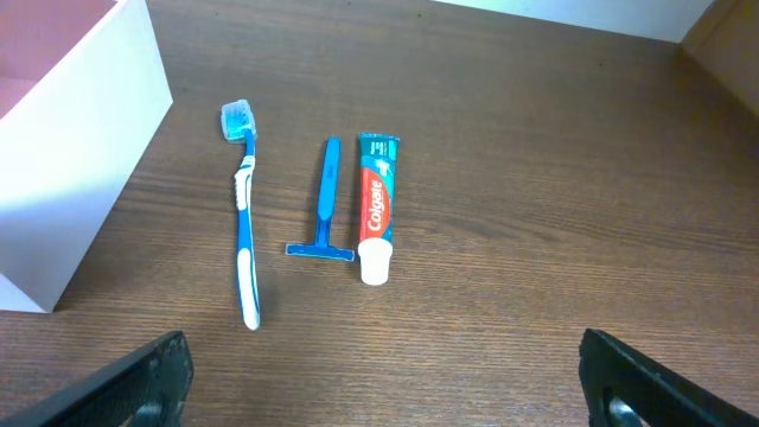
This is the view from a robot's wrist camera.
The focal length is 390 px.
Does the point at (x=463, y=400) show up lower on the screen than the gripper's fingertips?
yes
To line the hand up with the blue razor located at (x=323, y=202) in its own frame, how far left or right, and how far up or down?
3.8 centimeters left, 3.4 centimeters down
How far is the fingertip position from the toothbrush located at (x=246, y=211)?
18.8 centimeters
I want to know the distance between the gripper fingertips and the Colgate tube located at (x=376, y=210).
17.3 centimeters
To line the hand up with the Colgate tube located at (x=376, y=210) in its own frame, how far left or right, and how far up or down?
0.1 centimeters left, 3.7 centimeters down
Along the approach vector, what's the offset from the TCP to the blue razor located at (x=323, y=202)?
17.5 centimeters
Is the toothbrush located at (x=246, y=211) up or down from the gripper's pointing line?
down
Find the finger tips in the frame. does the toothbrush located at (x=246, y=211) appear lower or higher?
higher
